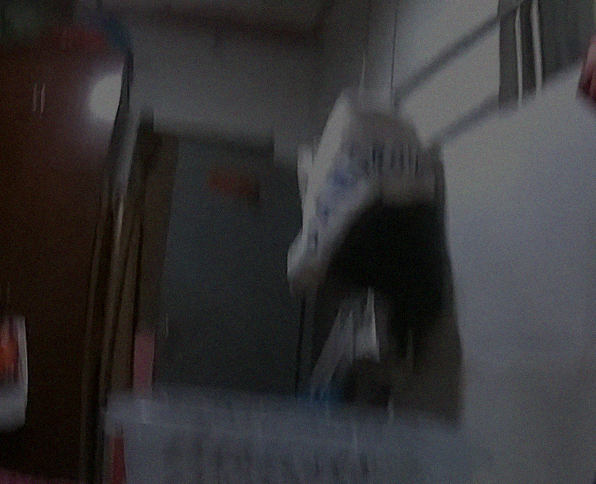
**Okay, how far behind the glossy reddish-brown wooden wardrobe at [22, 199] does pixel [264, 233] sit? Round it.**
0.6 m.

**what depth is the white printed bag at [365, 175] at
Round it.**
1.6 m.

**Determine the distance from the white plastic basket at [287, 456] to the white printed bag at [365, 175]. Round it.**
1.3 m.

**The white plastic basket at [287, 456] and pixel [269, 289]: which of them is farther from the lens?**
Pixel [269, 289].

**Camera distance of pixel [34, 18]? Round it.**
2.6 m.

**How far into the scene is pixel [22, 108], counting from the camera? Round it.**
2.5 m.

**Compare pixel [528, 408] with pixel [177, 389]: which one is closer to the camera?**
Pixel [528, 408].

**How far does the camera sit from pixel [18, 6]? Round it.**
2.5 m.

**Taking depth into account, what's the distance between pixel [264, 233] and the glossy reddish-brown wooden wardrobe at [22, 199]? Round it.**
1.2 m.

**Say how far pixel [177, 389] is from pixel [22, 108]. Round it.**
1.6 m.

